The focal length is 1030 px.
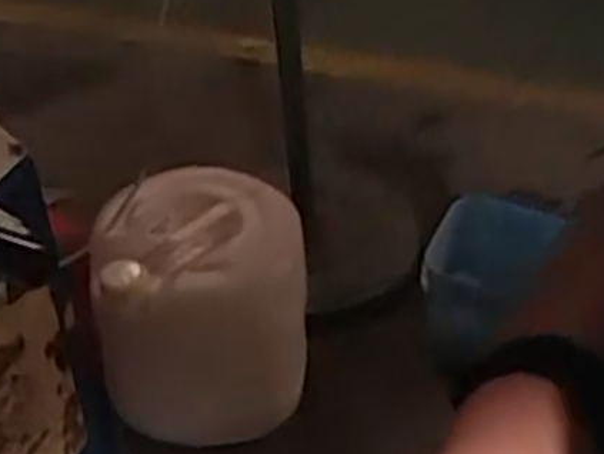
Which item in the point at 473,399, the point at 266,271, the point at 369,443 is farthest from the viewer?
the point at 369,443

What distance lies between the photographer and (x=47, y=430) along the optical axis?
114.8cm

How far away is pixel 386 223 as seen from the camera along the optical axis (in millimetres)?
2074

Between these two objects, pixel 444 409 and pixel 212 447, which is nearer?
pixel 212 447

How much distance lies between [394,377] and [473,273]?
0.692 feet

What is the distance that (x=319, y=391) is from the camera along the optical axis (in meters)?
1.599

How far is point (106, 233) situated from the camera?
138.5 cm

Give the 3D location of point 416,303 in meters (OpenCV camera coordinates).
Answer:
(0.191, 0.128, 1.708)

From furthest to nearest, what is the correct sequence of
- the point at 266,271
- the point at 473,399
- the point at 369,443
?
the point at 369,443 > the point at 266,271 > the point at 473,399

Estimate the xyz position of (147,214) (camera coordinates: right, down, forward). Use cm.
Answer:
(-21.0, -1.6, 142.6)

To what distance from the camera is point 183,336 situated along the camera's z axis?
1400mm

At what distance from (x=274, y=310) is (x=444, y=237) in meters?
0.342

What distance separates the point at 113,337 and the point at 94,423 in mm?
123

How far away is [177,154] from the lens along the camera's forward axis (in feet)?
7.836

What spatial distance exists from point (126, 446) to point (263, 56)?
1.202 metres

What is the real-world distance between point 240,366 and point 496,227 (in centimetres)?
49.2

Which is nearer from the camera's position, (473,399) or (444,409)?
(473,399)

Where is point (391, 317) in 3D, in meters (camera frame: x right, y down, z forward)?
(0.149, 0.150, 1.692)

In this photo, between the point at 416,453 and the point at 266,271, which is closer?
the point at 266,271

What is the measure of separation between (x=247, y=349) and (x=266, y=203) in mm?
212

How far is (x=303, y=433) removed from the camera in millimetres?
1568

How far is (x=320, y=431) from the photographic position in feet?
5.180

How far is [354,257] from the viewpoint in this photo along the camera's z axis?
2009 mm
